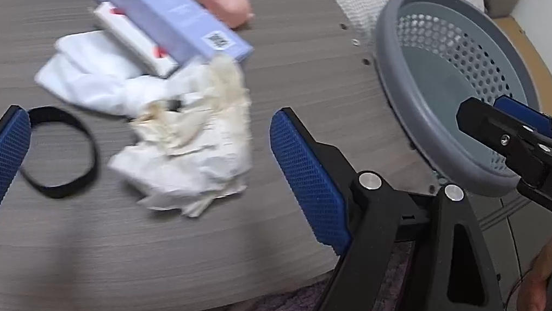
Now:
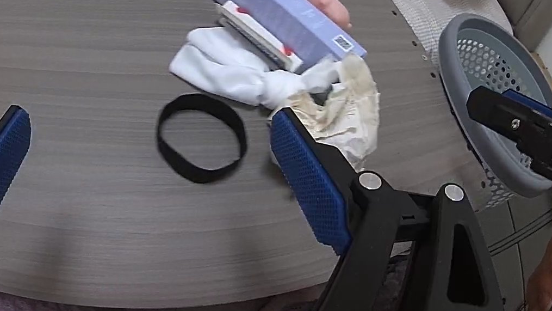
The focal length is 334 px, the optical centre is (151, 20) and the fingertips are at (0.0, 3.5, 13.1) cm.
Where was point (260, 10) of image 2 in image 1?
[133, 10]
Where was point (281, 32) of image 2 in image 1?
[155, 33]
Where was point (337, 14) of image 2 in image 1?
[231, 5]
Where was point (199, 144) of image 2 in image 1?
[52, 158]
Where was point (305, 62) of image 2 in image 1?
[178, 65]
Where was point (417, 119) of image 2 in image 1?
[344, 117]
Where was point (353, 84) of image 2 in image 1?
[223, 90]
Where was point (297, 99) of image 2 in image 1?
[151, 110]
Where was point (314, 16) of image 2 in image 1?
[187, 12]
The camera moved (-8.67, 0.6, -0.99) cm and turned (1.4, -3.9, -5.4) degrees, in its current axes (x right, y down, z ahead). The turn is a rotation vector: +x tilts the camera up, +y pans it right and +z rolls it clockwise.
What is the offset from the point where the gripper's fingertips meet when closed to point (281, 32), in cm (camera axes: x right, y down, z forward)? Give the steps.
In image 1: (155, 33)
Lens distortion: too large to triangulate
Depth ≈ 25.2 cm
Right of the camera ≈ 10.4 cm
Down from the camera ≈ 1.0 cm
Offset = (right, down, depth) - fingertips = (10.4, 1.0, 25.2) - (0.0, 3.5, 13.1) = (10.4, -2.5, 12.1) cm
Between the fingers? no
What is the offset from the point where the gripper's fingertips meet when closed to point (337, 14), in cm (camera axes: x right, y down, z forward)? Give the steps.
In image 1: (231, 5)
Lens distortion: too large to triangulate
Depth ≈ 27.5 cm
Right of the camera ≈ 17.2 cm
Down from the camera ≈ -0.5 cm
Offset = (right, down, depth) - fingertips = (17.2, -0.5, 27.5) - (0.0, 3.5, 13.1) = (17.2, -4.0, 14.4) cm
Between the fingers? no
